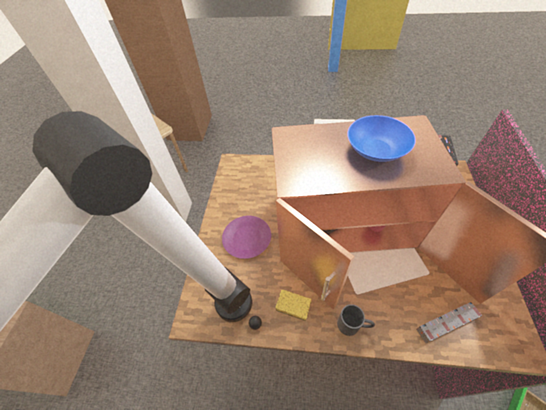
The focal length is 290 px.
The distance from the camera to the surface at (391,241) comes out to 107.7 centimeters.
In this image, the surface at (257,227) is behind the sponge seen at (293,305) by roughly 20.8 centimeters.
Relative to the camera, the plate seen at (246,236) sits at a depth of 112.8 centimeters.
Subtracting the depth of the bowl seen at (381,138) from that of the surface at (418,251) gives 17.1 centimeters.
